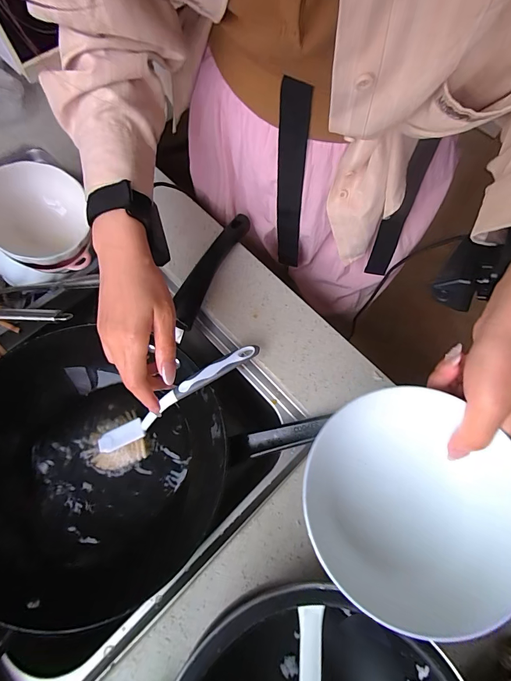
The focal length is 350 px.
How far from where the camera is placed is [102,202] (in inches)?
12.72

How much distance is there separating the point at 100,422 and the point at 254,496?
0.230 metres

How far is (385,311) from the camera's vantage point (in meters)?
0.587

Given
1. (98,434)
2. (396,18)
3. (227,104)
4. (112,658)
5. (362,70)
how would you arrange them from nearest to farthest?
(396,18), (362,70), (112,658), (227,104), (98,434)

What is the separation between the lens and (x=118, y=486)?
1.521 ft

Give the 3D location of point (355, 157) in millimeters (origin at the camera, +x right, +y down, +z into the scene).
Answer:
(110, -202, 387)

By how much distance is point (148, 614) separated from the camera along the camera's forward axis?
37.3 centimetres

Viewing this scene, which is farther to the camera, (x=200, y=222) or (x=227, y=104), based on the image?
(x=200, y=222)

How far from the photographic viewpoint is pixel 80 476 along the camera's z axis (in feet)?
1.515

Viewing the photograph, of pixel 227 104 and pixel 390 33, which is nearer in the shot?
pixel 390 33

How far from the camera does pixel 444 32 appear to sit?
0.181m

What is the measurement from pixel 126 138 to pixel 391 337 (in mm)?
464

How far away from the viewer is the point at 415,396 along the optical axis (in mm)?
254

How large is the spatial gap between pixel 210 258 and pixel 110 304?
0.582 feet

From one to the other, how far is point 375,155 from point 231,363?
28.1cm

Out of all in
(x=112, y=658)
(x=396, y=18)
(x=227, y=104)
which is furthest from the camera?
(x=227, y=104)

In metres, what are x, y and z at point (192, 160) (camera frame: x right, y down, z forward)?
(-0.096, -0.272, 0.532)

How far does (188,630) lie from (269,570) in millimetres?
95

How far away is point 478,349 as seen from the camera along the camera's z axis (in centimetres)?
23.5

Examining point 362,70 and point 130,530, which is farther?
point 130,530

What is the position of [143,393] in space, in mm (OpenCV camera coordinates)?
(-104, 49, 325)

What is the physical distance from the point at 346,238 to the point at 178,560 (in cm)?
45.3

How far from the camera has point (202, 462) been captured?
46.9 cm
